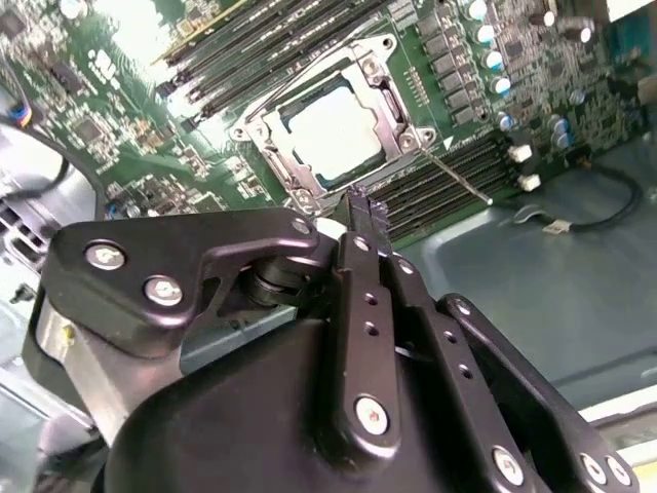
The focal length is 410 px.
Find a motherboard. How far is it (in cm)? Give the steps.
Position in the image: (197, 105)
Edge pixels: (34, 121), (643, 121)
Apparent size = 643 - 34 = 609 px
Real size: about 34.9 cm
Distance from the camera = focal length * real size / apparent size = 410 * 34.9 / 609 = 23.5 cm
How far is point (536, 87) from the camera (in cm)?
22.3
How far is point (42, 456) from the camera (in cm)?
25.2
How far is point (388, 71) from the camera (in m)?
0.21
